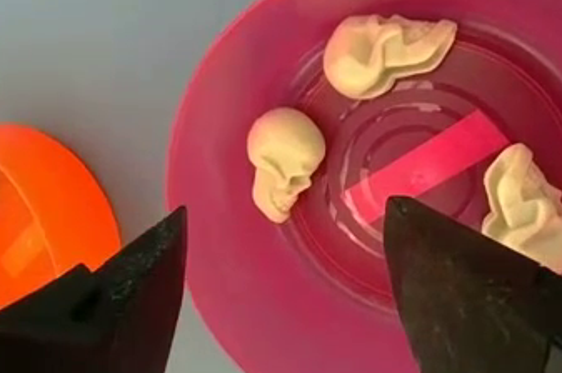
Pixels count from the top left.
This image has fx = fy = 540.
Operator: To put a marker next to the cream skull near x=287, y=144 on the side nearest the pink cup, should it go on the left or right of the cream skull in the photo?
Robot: right
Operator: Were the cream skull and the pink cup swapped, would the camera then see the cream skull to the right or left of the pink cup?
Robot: right
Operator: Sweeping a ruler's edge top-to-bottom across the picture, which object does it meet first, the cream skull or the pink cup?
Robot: the pink cup
